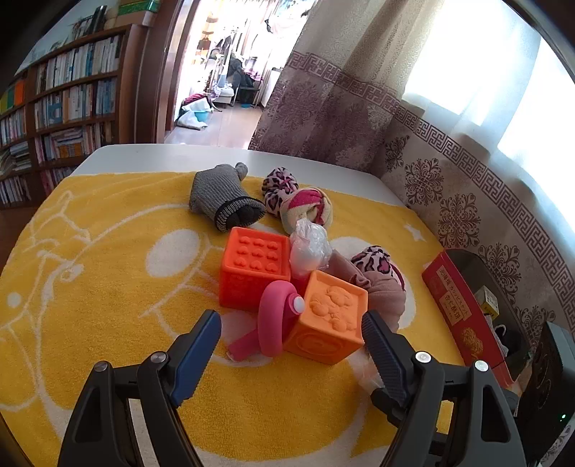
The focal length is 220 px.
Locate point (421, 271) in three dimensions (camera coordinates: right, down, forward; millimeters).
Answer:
(219, 31, 327)

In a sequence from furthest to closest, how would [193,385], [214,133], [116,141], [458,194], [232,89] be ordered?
[232,89] → [214,133] → [116,141] → [458,194] → [193,385]

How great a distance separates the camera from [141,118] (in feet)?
2.974

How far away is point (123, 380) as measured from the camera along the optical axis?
56mm

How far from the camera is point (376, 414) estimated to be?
14.9cm

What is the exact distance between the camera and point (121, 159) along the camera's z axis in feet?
1.020

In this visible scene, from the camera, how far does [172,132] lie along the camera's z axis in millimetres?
2028

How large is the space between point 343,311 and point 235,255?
3.74 inches

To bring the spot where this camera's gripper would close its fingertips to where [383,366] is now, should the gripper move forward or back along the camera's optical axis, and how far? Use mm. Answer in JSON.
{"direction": "back", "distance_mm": 51}

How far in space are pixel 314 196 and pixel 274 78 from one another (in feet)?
13.705

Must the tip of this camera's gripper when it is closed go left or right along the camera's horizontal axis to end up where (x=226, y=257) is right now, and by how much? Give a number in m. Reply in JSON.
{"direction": "left", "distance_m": 0.050}

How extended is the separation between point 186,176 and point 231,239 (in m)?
0.195

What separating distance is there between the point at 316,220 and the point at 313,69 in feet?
1.202

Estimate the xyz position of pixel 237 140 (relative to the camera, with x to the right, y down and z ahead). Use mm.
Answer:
(-615, -1300, 2258)

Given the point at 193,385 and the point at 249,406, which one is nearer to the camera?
the point at 193,385

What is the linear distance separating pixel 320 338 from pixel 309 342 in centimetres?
1.1

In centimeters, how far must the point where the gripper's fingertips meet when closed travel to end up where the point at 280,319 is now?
1.1

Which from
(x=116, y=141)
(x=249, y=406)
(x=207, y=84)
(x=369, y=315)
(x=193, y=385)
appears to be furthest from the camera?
(x=207, y=84)

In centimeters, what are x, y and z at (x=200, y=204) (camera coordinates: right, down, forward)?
(-10.7, -5.8, 24.2)

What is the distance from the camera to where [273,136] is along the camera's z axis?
49.3 centimetres

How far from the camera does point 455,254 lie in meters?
0.321

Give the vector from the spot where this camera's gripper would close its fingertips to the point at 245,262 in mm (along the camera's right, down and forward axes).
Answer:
(-35, -27, 39)

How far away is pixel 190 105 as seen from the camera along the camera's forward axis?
81.71 inches

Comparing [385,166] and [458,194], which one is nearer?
[458,194]

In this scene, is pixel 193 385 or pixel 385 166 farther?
pixel 385 166

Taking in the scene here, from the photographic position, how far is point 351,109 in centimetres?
47.9

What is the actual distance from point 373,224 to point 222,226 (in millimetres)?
270
